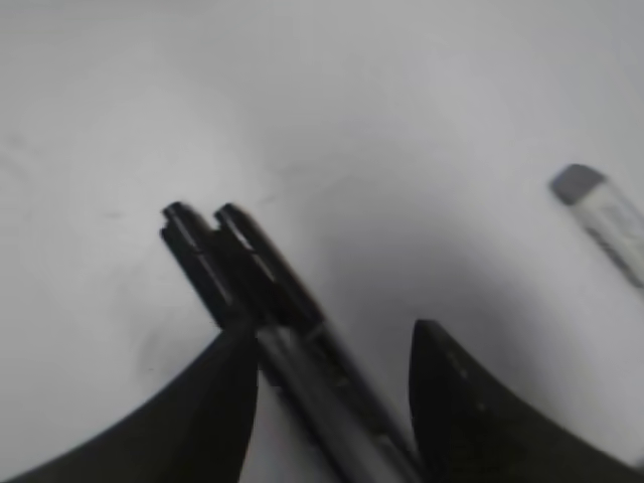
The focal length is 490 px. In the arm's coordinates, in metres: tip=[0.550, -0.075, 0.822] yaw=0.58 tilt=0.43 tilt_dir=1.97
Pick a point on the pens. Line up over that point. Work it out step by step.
Pens: pixel (264, 256)
Going straight down, the gripper lands at: (318, 326)
Offset right in the image ≈ -0.018 m
Offset up in the image ≈ 0.023 m
Image right, in the arm's axes = (cos(yaw), sin(yaw)) = (cos(0.58), sin(0.58)) = (0.836, 0.548)
Image up, in the arm's axes = (-sin(yaw), cos(yaw)) = (-0.548, 0.836)
Move = offset right × image right + offset up × image up = -0.018 × (0.836, 0.548) + 0.023 × (-0.548, 0.836) = (-0.028, 0.009) m
Goal = tip + move = (0.550, -0.075) + (-0.028, 0.009) = (0.522, -0.066) m
Length of the move = √((-0.028)² + 0.009²) = 0.029 m
Lined up to begin with (within 0.02 m)? 0.029 ≥ 0.02, so no
